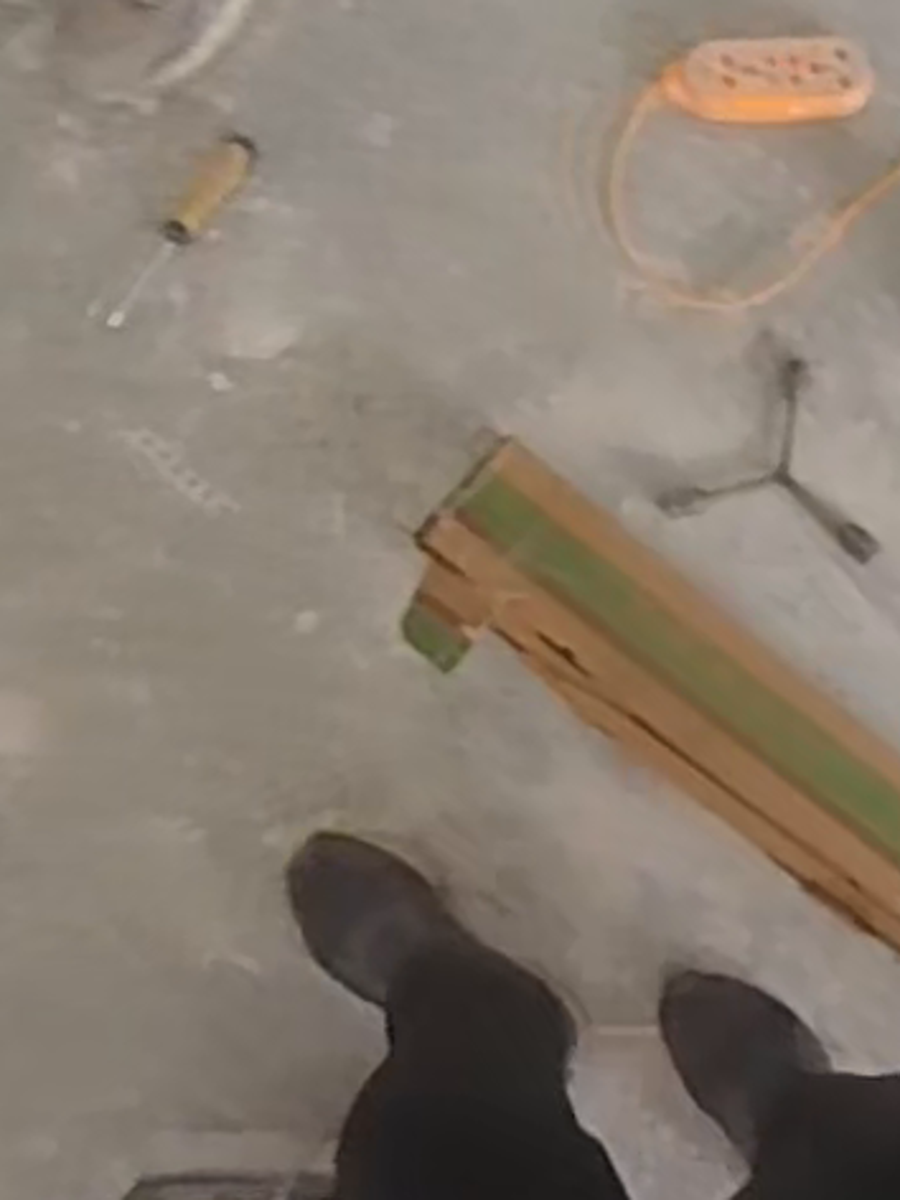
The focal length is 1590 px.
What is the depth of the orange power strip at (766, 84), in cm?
138.0
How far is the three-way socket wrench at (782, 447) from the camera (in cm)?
138.2
